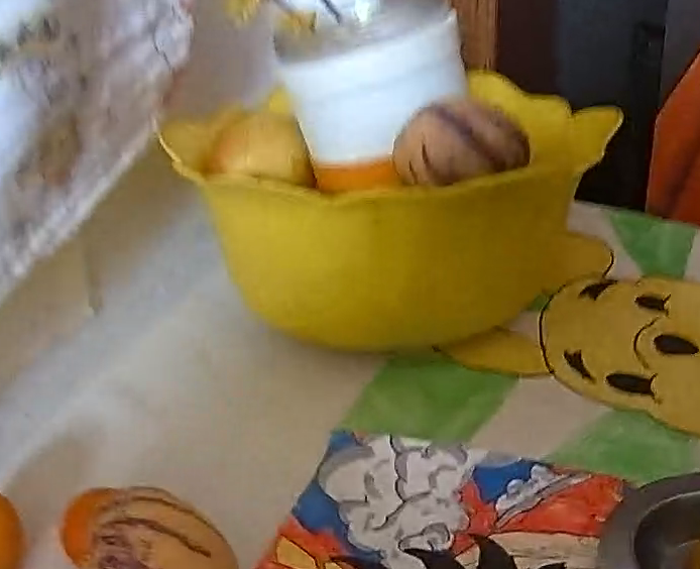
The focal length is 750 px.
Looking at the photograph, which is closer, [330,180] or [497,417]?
[497,417]

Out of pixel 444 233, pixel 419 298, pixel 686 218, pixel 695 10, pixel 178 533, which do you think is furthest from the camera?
pixel 686 218

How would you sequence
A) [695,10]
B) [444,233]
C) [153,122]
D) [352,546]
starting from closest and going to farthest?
[352,546]
[444,233]
[153,122]
[695,10]

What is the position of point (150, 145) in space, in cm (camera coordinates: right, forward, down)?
(-9.9, 35.9, -7.0)

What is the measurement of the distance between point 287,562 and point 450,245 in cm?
13.7

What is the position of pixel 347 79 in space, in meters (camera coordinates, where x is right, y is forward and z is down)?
(-0.004, 0.304, -0.085)

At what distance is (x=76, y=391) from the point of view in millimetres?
350

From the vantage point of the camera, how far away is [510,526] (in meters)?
0.251

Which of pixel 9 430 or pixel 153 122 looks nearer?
pixel 9 430

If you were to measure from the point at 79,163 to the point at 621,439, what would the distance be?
0.846 ft

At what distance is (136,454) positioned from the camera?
0.307 m

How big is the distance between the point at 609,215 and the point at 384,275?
0.225 m

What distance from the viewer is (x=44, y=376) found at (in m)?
0.338

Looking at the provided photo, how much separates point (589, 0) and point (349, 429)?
49.5cm

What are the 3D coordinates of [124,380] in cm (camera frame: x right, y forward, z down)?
(-11.2, 35.8, 4.3)

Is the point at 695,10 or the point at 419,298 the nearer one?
the point at 419,298

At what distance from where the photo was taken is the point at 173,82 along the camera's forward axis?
0.365 metres

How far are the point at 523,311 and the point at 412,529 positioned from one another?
17.0cm

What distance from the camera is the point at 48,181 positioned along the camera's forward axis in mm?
290

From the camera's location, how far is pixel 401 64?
0.989 ft

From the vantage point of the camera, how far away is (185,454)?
30.4cm

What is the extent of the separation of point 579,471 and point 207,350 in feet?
0.639

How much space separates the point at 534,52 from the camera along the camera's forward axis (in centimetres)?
66.2
